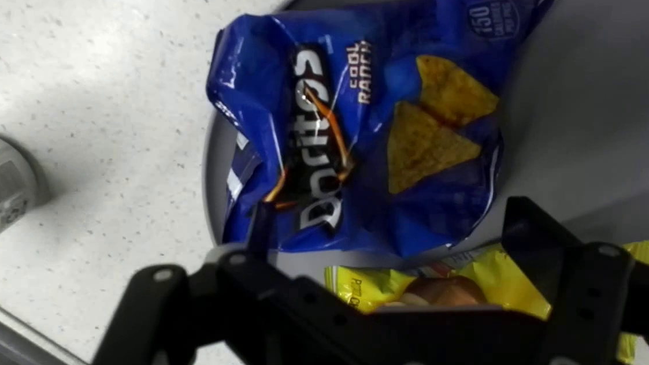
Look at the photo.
Of the blue bag at (368, 132) and pixel (111, 269), the one farther from the camera is pixel (111, 269).
Pixel (76, 31) sits 204 millimetres from the camera.
Looking at pixel (528, 191) and pixel (646, 59), what sits nearer the lens is pixel (646, 59).
Pixel (1, 126) is more remote from the camera than pixel (162, 0) by 36 millimetres.
The distance between the lens and pixel (360, 348) is 77 millimetres.
The Euclidean distance from pixel (1, 126) to the blue bag at (368, 132) measures 210 millimetres.
